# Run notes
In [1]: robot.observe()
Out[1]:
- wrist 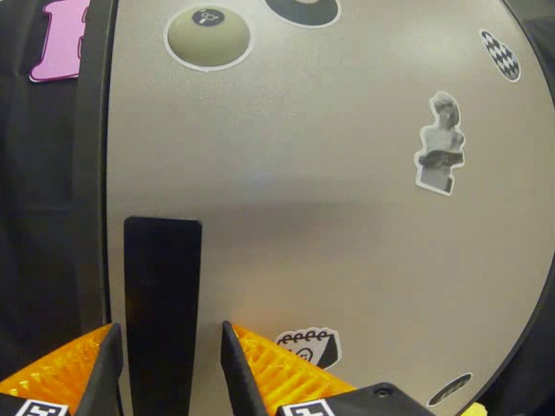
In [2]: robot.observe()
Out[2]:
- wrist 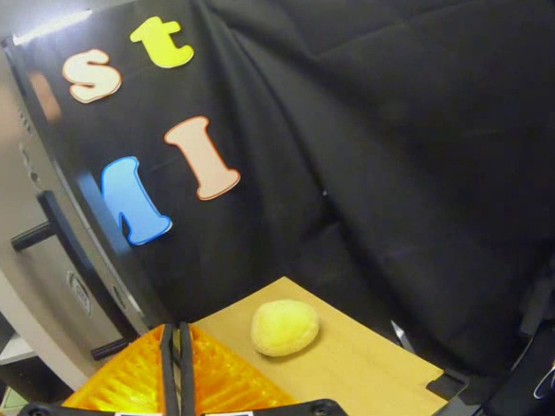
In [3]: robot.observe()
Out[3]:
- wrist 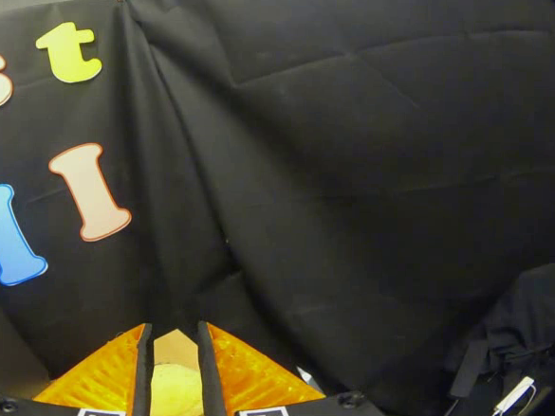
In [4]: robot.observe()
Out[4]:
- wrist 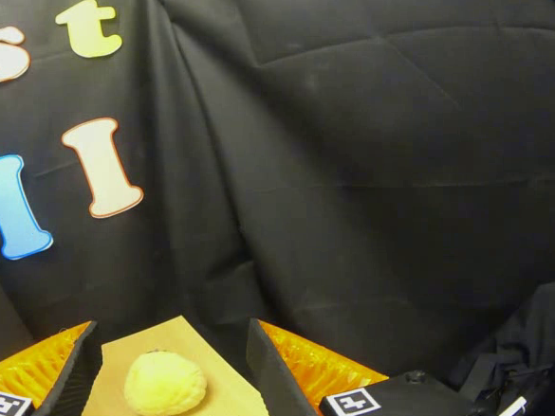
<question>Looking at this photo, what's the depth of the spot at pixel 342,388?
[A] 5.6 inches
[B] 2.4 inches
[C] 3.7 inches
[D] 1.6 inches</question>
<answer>C</answer>
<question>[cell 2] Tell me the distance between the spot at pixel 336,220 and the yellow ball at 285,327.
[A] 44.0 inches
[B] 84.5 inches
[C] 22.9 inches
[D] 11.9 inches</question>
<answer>C</answer>
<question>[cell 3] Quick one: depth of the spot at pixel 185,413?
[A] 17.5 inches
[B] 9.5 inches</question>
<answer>A</answer>
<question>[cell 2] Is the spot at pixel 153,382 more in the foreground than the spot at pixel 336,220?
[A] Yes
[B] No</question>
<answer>A</answer>
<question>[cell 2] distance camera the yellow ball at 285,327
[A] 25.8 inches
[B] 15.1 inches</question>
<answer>A</answer>
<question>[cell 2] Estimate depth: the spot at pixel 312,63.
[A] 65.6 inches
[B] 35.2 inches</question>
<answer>B</answer>
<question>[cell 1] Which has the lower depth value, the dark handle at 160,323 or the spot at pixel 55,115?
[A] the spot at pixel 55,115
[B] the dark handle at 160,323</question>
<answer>B</answer>
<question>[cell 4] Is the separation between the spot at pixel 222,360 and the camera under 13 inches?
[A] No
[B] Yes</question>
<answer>A</answer>
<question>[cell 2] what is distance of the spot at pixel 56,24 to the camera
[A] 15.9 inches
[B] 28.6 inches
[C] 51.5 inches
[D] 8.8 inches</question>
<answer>B</answer>
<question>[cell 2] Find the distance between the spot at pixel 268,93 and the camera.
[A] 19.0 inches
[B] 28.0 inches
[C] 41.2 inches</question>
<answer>C</answer>
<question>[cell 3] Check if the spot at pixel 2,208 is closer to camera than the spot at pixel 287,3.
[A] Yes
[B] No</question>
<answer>A</answer>
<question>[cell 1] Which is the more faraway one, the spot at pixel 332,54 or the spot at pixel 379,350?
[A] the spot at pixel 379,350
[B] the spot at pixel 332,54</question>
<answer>A</answer>
